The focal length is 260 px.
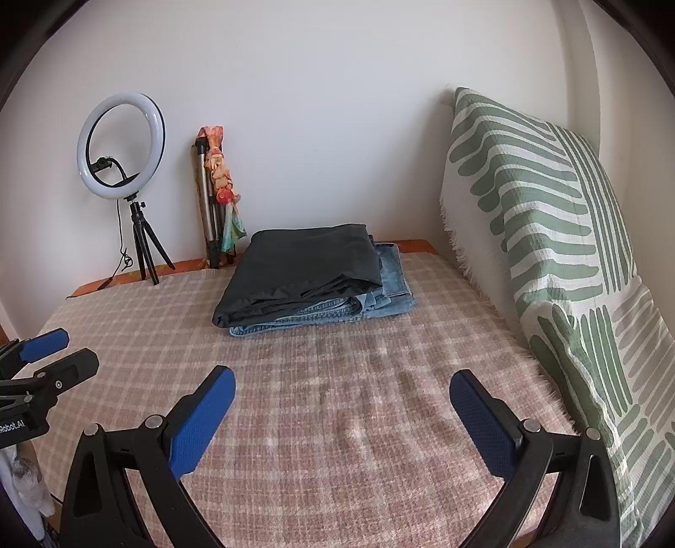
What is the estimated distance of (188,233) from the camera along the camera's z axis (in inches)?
22.30

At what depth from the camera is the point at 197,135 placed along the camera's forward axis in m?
0.442

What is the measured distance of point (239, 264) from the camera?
0.453 m

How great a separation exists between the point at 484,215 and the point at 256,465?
1.798ft

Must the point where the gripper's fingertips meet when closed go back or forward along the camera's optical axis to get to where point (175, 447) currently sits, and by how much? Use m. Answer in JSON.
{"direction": "back", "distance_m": 0.075}

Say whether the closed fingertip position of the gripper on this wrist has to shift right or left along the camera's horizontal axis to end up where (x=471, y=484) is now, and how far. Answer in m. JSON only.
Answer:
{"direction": "right", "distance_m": 0.128}

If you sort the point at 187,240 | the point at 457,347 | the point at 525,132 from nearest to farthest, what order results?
the point at 457,347 < the point at 525,132 < the point at 187,240

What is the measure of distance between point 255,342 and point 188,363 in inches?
4.28

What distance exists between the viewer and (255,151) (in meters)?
0.492

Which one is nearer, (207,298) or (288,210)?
(207,298)

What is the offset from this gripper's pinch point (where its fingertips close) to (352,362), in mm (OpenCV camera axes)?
(13, 57, 202)

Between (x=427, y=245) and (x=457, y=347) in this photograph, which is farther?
(x=427, y=245)

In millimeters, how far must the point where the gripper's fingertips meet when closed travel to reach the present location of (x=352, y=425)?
167

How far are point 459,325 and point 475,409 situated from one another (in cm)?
33.3

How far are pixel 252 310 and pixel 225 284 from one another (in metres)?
0.187

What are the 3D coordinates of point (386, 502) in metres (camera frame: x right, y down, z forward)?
(0.041, 0.197, 0.180)

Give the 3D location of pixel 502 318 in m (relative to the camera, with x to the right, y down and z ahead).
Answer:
(0.284, 0.050, 0.397)

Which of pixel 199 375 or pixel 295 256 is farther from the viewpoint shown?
pixel 295 256

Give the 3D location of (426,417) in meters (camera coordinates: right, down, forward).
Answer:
(0.095, 0.143, 0.256)

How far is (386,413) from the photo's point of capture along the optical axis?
0.266 meters

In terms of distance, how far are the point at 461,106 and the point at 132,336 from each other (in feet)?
2.687

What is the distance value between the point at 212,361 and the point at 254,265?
0.181 m

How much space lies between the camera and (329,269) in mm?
347

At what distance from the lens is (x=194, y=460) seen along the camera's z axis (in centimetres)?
6.2

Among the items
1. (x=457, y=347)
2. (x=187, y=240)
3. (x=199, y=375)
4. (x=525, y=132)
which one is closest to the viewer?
(x=199, y=375)

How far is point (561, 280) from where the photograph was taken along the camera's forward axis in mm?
346

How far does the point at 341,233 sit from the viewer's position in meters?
0.470
